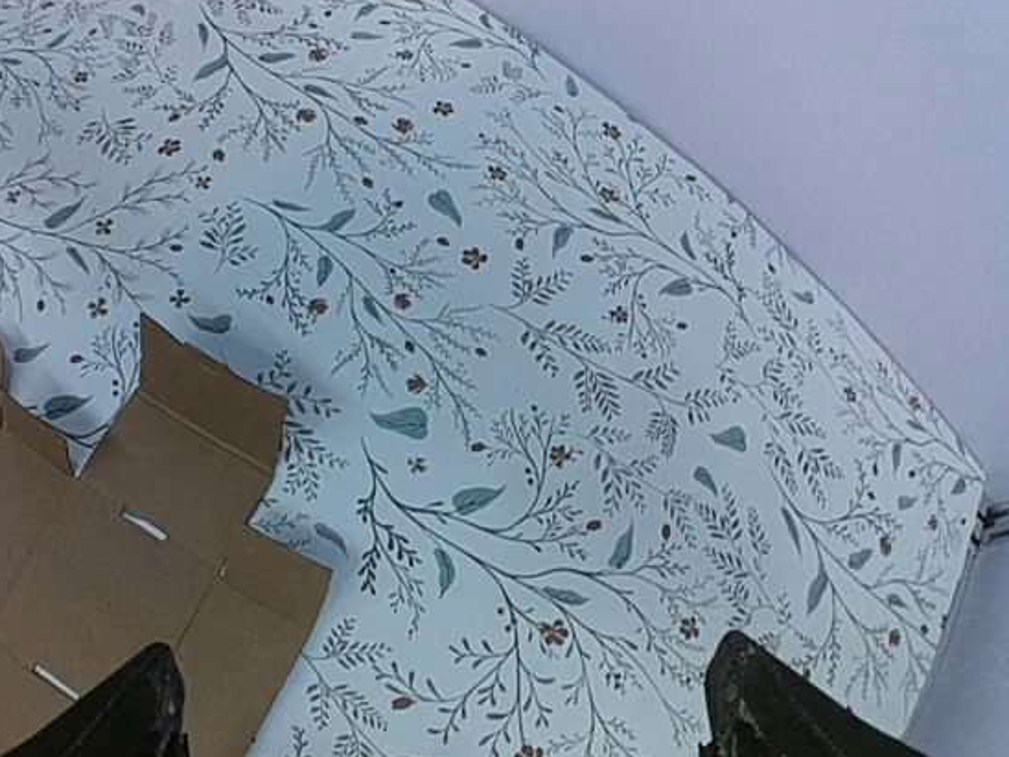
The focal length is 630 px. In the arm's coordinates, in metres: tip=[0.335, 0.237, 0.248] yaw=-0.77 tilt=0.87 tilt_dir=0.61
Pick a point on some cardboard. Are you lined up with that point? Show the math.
Cardboard: pixel (52, 573)
Going straight down, the gripper lands at: (344, 640)
Offset right in the image ≈ -0.165 m
Offset up in the image ≈ 0.022 m
Image right, in the arm's axes = (cos(yaw), sin(yaw)) = (cos(-0.77), sin(-0.77)) = (0.718, -0.696)
Image up, in the arm's axes = (-sin(yaw), cos(yaw)) = (0.696, 0.718)
Move = offset right * image right + offset up * image up = -0.165 * (0.718, -0.696) + 0.022 * (0.696, 0.718) = (-0.103, 0.131) m
Goal = tip + move = (0.335, 0.237) + (-0.103, 0.131) = (0.232, 0.368) m
Length of the move = sqrt((-0.103)^2 + 0.131^2) = 0.167 m
Lined up (within 0.02 m)? 0.167 >= 0.02, so no
